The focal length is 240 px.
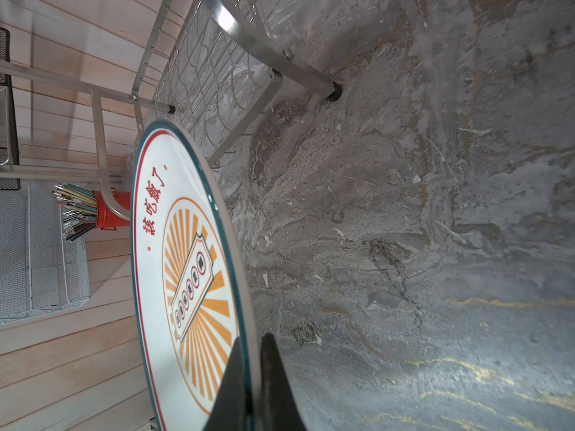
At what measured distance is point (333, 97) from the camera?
10.05 inches

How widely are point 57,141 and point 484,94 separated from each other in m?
0.887

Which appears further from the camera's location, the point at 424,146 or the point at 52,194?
the point at 52,194

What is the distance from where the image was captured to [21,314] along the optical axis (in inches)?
18.29

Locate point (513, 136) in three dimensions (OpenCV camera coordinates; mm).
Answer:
(143, -48, 179)

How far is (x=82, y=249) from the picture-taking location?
56.6 cm

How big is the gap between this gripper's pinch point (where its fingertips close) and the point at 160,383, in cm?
14.6

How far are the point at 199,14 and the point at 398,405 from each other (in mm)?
578

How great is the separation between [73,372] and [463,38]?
925 millimetres

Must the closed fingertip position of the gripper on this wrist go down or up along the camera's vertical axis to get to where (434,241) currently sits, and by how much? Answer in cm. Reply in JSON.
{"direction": "up", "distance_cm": 3.0}

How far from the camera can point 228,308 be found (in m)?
0.120

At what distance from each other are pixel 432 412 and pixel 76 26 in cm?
72.8

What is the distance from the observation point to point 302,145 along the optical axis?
282mm

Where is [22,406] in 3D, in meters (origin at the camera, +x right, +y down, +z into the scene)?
(-0.614, 0.417, 0.477)

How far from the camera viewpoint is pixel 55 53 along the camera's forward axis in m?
0.416

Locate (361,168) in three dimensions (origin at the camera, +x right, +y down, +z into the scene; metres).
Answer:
(0.067, -0.042, 0.241)

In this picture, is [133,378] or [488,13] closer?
[488,13]

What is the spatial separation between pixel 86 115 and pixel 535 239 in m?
0.822

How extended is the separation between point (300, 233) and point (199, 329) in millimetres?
165

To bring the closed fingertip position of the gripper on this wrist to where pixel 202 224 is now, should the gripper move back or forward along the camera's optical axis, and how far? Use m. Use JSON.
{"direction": "forward", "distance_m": 0.033}

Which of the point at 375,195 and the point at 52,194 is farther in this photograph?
the point at 52,194

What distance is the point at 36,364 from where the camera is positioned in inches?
20.18

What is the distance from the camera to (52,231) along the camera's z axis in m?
0.535

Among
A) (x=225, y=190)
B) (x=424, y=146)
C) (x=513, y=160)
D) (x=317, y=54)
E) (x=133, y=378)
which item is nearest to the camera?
(x=513, y=160)

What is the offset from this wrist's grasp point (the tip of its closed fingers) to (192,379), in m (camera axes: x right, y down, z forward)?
(-0.050, 0.056, 0.064)

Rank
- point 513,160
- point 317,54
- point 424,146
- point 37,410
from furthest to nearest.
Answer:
1. point 37,410
2. point 317,54
3. point 424,146
4. point 513,160

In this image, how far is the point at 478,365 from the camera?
0.196 metres
